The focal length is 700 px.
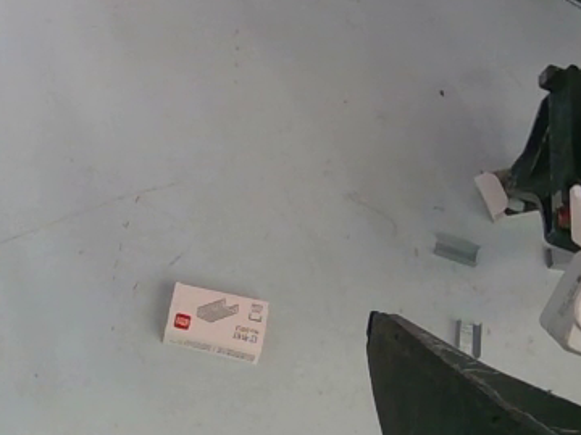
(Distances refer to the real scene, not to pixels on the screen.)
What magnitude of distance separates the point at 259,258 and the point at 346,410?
101 millimetres

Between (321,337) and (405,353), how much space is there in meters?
0.281

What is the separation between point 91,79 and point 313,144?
15.7cm

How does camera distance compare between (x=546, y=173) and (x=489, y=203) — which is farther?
(x=489, y=203)

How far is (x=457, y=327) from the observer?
1.405ft

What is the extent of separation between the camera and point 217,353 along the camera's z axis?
386 mm

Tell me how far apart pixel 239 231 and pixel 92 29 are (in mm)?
186

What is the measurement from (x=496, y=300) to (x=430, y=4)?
0.791ft

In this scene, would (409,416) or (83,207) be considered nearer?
(409,416)

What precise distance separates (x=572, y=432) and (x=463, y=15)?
50.9 cm

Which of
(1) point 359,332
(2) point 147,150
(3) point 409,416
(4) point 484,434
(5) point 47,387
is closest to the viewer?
(4) point 484,434

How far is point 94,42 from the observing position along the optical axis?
1.562 ft

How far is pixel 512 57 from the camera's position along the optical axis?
1.781ft

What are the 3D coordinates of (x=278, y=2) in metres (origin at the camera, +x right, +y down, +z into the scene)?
(-0.011, -0.160, 0.526)

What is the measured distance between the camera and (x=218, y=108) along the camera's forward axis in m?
0.469

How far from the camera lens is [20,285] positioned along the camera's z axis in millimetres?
382

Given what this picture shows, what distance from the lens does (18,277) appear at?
0.384 metres

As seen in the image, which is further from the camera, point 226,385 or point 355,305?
point 355,305

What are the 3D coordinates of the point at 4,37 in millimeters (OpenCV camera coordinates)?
(-199, -126, 463)

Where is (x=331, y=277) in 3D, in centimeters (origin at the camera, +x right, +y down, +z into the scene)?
(2.3, 3.7, 42.6)

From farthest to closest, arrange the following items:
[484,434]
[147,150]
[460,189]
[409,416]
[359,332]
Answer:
1. [460,189]
2. [147,150]
3. [359,332]
4. [409,416]
5. [484,434]

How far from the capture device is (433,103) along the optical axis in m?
0.507

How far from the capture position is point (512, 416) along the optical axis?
0.093m
